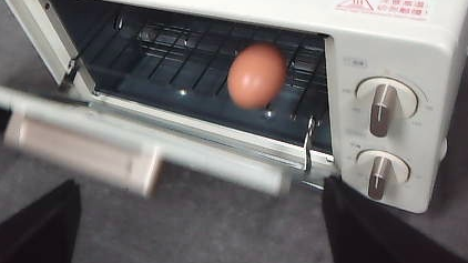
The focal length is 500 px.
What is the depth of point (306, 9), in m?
0.304
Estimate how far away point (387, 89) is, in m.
0.297
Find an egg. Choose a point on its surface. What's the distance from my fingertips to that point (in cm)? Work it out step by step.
Where the fingertips would meet: at (204, 194), depth ≈ 12.3 cm
Egg: at (257, 74), depth ≈ 39.0 cm
Forward = object depth − fingertip depth = 39.0 − 12.3 = 26.7 cm
Right of the fingertips ≈ 4.4 cm
Down from the fingertips ≈ -2.9 cm
Total distance = √(forward² + right² + down²) = √(26.7² + 4.4² + (-2.9)²) = 27.2 cm
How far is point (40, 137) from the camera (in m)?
0.388
